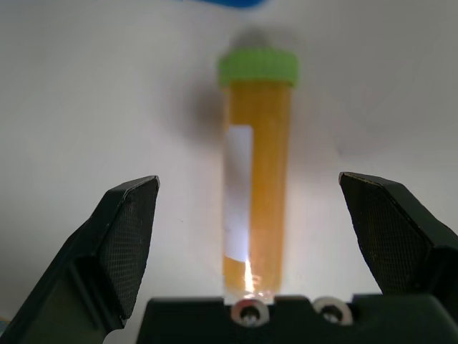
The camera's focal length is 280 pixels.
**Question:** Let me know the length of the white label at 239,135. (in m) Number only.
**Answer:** 0.060

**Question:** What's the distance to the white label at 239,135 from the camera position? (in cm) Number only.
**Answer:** 12.0

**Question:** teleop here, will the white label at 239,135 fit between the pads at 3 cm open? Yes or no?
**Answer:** Yes

